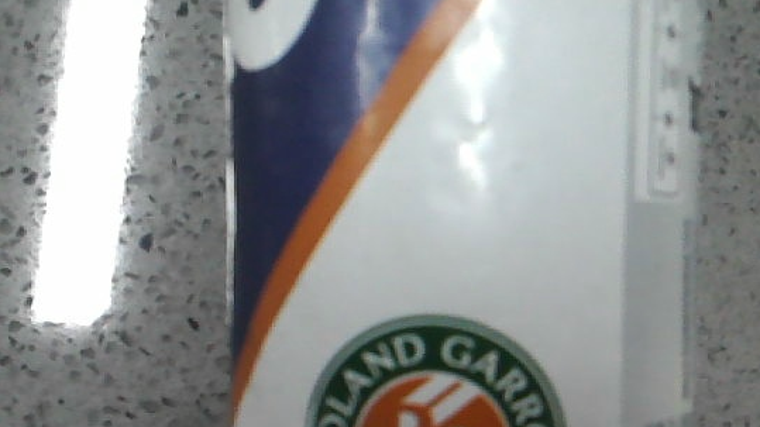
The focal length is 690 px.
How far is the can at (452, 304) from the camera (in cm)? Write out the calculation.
Actual size ≈ 5.0 cm
Endpoints: (233, 304), (685, 304)
Apparent size = 685 − 233 = 452 px
Depth = focal length × actual size / apparent size = 690 × 5.0 / 452 = 7.6 cm
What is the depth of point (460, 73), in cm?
6.9
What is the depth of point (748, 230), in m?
0.180
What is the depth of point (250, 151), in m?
0.073
